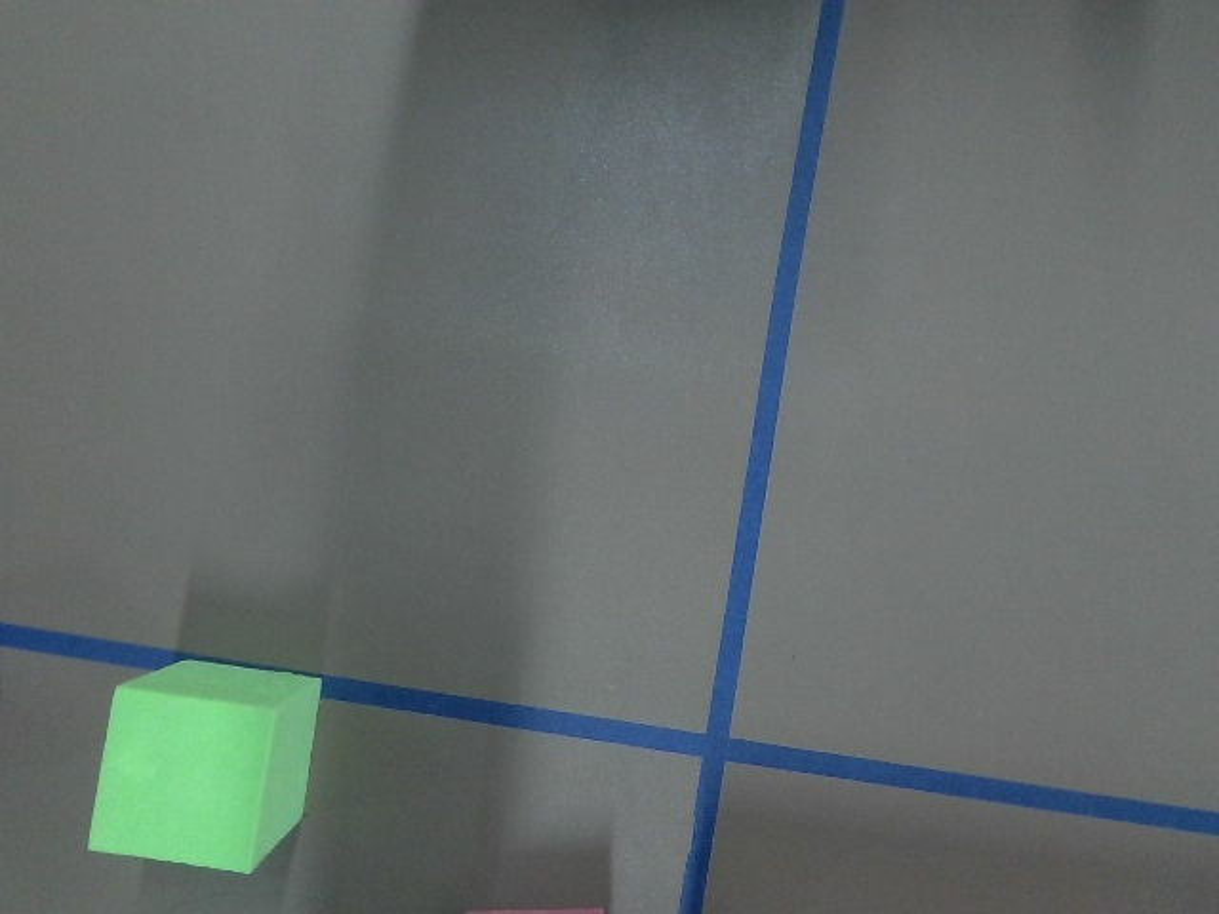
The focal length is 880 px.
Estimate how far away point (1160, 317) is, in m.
0.400
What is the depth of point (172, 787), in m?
0.323
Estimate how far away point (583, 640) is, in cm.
38.9
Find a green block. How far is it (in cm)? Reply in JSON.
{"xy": [210, 741], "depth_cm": 32.4}
